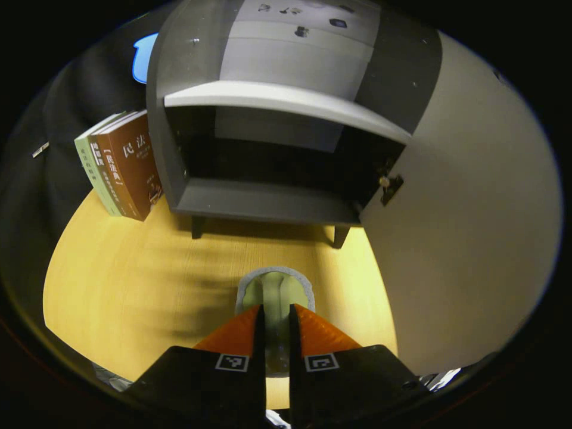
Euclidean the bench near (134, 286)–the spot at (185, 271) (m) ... 0.117
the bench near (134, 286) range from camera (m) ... 0.254
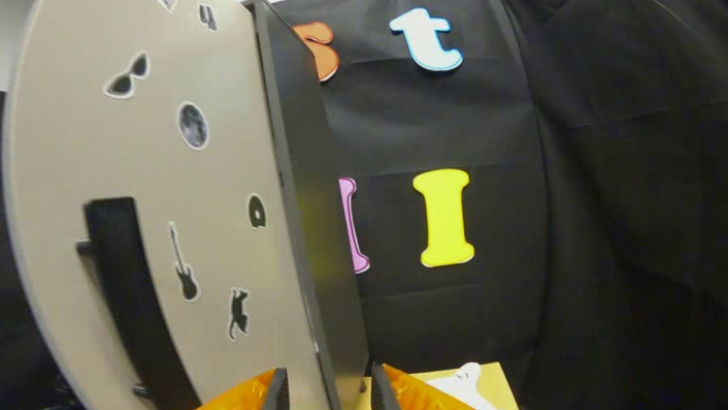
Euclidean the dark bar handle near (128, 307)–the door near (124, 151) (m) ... 0.112
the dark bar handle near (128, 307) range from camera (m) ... 0.110
